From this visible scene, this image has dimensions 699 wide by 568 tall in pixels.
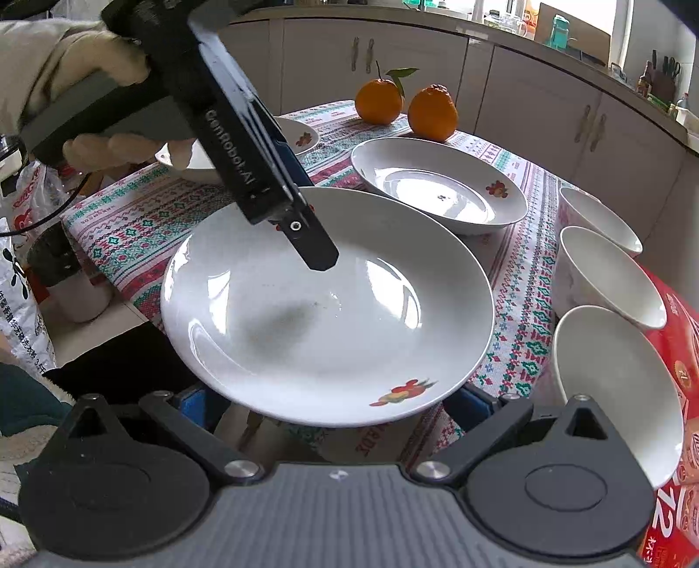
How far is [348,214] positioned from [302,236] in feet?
0.19

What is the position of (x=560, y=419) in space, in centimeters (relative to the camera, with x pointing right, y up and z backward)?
(6.0, -3.2, -6.9)

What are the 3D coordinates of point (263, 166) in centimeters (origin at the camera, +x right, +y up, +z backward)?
(-2.9, 5.3, -11.8)

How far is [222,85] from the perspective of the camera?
0.334ft

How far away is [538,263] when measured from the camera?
0.26m

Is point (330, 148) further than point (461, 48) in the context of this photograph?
No

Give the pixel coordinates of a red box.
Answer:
[681,350]

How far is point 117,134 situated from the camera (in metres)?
0.14

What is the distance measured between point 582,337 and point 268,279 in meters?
0.18

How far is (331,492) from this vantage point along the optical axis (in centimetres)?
5.1

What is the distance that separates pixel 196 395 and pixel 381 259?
0.14 meters

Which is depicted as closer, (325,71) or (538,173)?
(538,173)

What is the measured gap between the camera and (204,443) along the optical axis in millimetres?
63

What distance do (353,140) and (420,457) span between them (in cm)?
40.2

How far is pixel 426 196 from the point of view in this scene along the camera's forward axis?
1.013ft

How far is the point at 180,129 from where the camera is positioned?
0.491 ft

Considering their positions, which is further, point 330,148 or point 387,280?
point 330,148

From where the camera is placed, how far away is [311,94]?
3.762 ft
